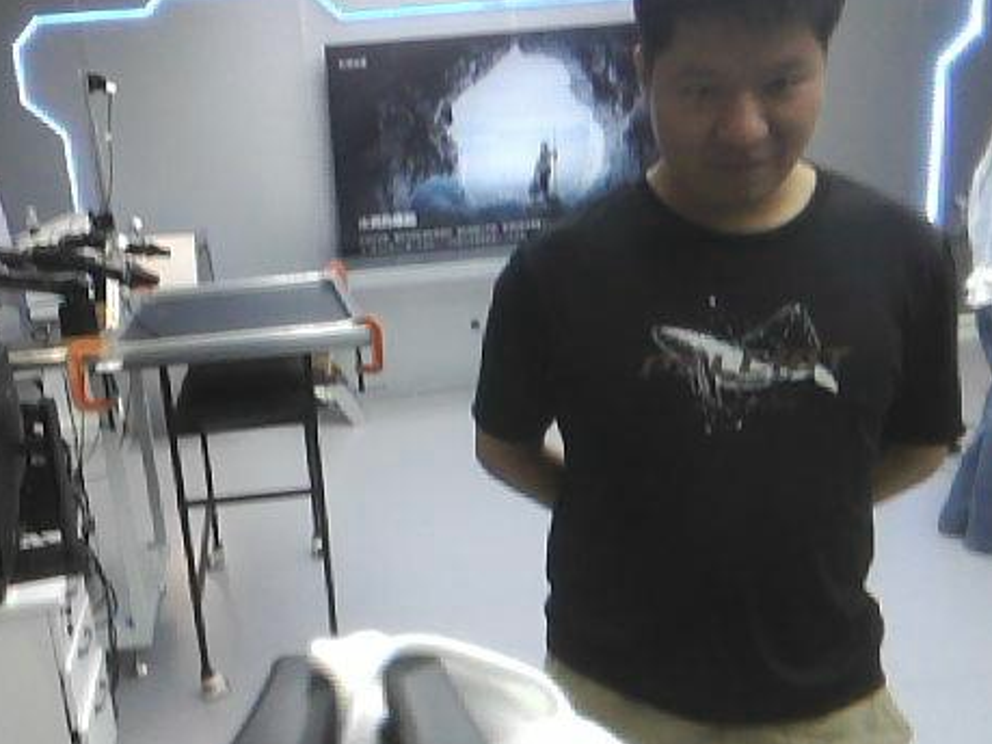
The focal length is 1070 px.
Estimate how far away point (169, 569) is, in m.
3.67
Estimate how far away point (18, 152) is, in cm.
564.6
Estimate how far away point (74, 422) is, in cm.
285.0
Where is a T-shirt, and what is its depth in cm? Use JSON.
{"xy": [722, 377], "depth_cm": 90.0}
